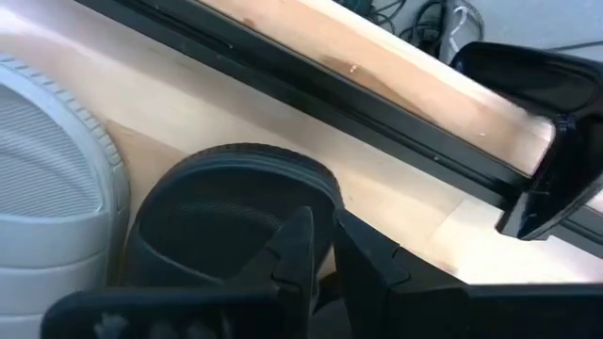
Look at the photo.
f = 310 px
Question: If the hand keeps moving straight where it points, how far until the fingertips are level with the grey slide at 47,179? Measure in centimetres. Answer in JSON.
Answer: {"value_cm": 5.4}

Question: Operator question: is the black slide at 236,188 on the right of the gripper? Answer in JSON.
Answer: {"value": false}

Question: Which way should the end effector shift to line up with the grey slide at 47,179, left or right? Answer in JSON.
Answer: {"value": "left"}

